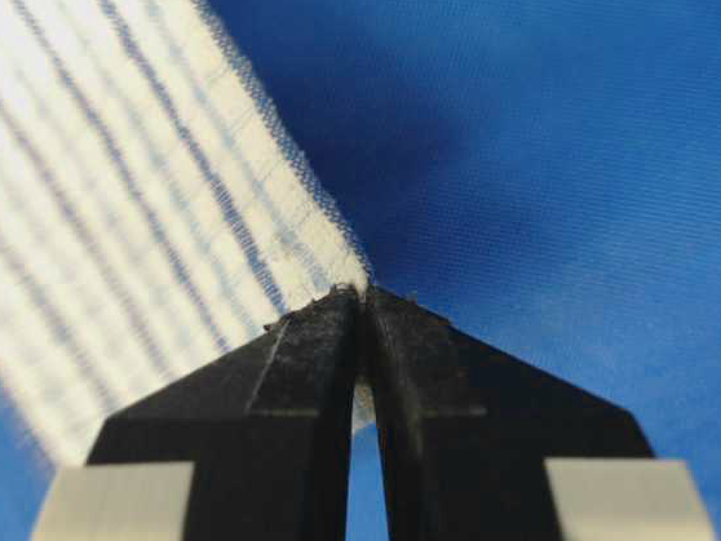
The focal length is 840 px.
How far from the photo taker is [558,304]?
0.240m

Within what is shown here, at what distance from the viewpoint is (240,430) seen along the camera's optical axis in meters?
0.083

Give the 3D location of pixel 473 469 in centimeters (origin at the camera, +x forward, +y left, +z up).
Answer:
(8.0, -1.1, -1.9)

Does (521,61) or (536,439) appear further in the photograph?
(521,61)

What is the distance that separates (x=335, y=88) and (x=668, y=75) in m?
0.095

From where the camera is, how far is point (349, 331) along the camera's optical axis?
0.127 m

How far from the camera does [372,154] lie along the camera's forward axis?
9.60 inches

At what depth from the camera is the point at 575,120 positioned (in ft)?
0.786

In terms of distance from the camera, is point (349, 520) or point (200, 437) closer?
point (200, 437)

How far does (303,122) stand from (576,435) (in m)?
0.176

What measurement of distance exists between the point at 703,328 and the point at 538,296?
0.156 feet

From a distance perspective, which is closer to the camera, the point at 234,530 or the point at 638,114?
the point at 234,530

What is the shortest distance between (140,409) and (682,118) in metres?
0.199

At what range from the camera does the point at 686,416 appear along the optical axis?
0.787ft

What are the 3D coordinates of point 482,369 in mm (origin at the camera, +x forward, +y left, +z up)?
(104, -15, -12)

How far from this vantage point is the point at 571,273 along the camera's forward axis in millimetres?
240

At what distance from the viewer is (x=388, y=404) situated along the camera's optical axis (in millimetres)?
125

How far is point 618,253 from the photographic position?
9.42 inches

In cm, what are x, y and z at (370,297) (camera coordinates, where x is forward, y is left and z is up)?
(14.3, -0.2, -0.5)

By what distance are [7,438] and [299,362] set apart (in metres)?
0.181
